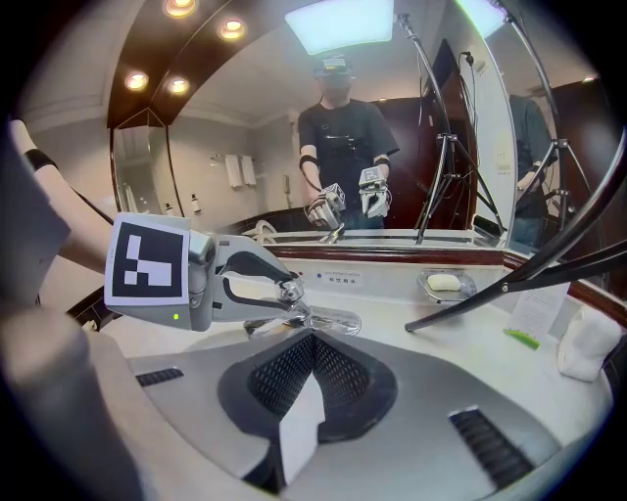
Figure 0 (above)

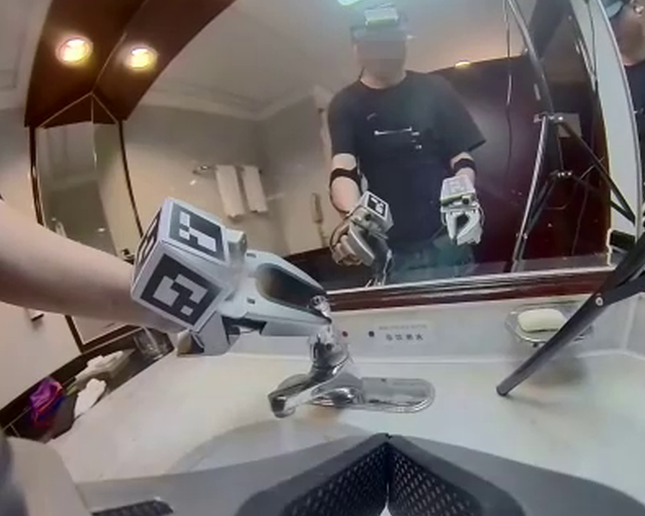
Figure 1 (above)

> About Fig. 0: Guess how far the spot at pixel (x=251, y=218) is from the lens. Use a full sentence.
The spot at pixel (x=251, y=218) sits 1788 millimetres from the camera.
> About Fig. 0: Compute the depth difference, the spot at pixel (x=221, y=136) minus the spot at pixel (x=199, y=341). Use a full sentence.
Taking the spot at pixel (x=199, y=341) as the reference, the spot at pixel (x=221, y=136) is farther away by 991 millimetres.
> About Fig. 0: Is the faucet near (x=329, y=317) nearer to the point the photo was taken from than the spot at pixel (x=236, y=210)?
yes
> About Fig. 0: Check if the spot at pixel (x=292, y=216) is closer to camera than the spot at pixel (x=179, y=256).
no
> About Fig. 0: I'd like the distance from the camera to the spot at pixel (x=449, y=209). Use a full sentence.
The distance between the camera and the spot at pixel (x=449, y=209) comes out to 705 millimetres.
